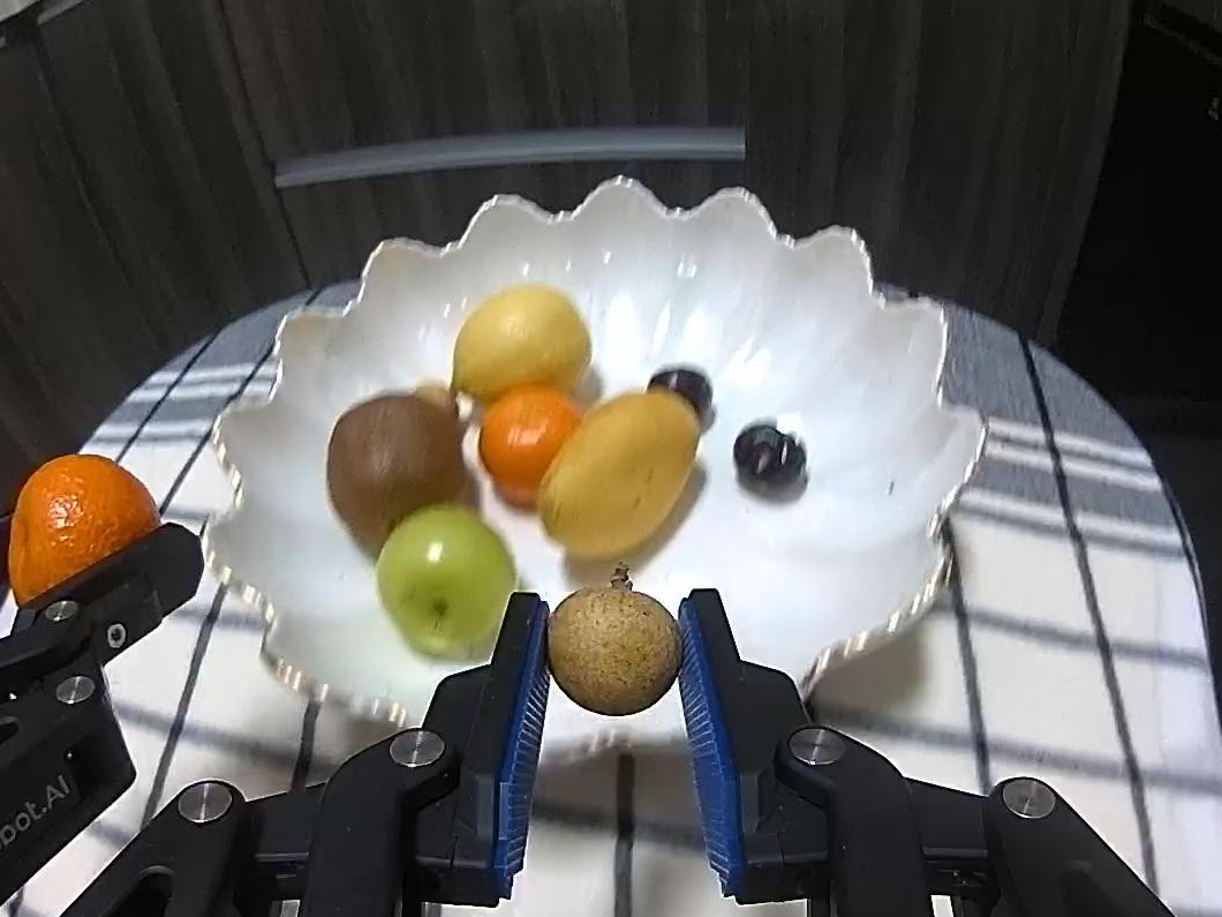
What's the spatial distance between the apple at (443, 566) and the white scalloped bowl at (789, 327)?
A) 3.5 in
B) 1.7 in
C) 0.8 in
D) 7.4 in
D
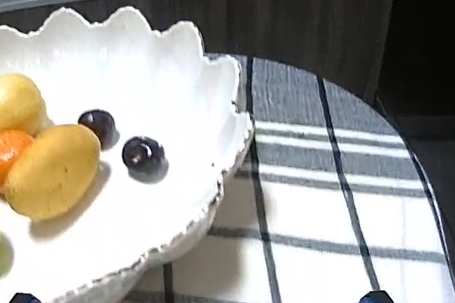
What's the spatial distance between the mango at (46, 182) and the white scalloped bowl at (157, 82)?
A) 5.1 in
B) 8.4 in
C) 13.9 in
A
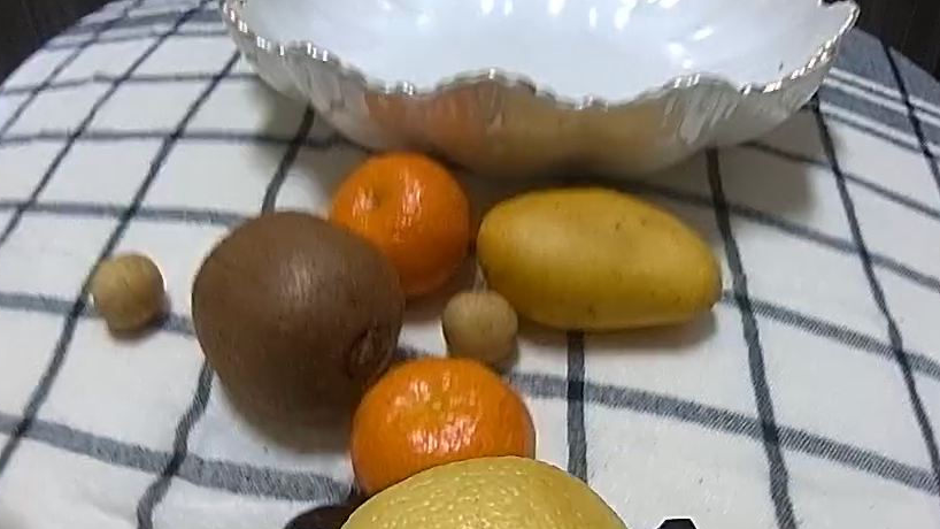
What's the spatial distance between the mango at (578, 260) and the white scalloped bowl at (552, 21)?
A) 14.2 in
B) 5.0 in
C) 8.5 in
C
